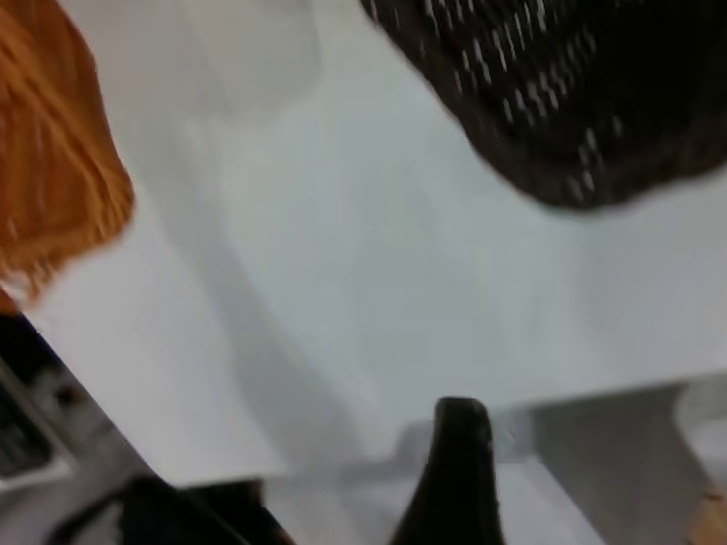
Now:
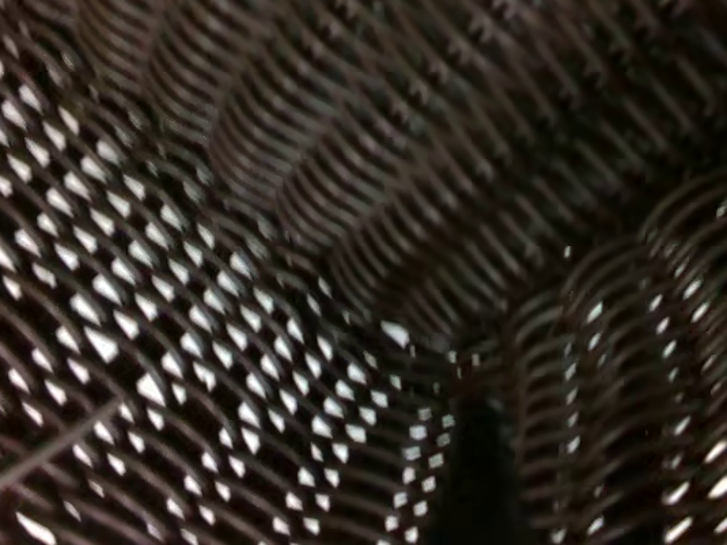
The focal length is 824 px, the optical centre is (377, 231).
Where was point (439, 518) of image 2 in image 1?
on the gripper
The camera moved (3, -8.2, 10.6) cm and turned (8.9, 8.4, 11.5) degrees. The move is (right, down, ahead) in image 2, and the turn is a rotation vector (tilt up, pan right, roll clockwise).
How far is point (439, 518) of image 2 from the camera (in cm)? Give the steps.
Match in image 1: it moves with the camera, so can't triangulate
Depth ≈ 9.4 cm
